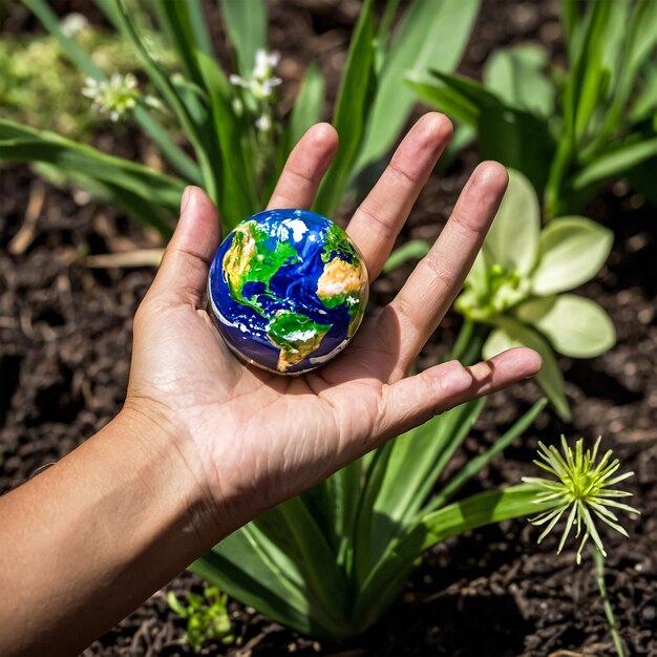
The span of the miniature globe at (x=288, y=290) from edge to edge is 6.5 centimeters.
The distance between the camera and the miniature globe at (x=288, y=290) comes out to 53.4 centimeters.
